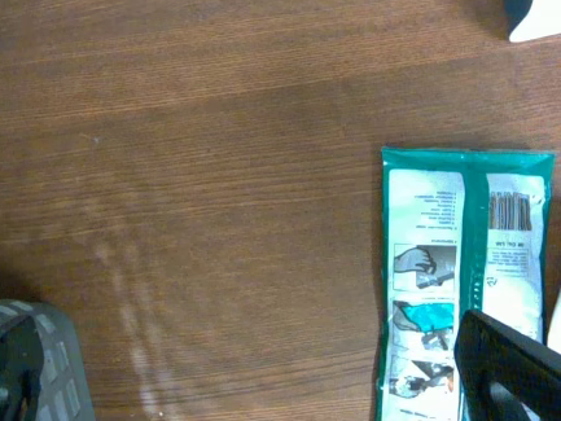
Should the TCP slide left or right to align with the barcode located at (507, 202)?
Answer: right
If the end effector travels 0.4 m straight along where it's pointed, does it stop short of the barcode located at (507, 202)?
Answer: no
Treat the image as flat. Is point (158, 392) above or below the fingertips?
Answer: below
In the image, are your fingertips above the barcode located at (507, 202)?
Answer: no
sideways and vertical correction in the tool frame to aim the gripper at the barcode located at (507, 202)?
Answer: 0.211 m to the right / 0.090 m down
